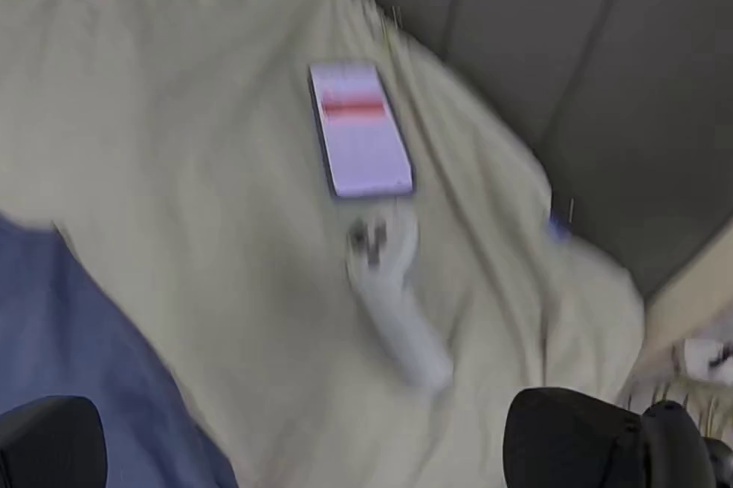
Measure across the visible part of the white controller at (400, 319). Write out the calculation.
Real span ≈ 13.3 cm
Edge pixels: (373, 214), (419, 392)
Apparent span = √((419 - 373)² + (392 - 214)²) = 184 px
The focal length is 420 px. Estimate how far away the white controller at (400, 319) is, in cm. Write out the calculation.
Depth = focal length · real span / apparent span = 420 · 13.3 / 184 = 30.4 cm
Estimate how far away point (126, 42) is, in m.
0.489
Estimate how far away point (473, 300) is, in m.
0.307
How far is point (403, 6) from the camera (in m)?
0.498
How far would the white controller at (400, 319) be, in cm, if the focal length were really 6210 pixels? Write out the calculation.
Depth = focal length · real span / apparent span = 6210 · 13.3 / 184 = 448.9 cm
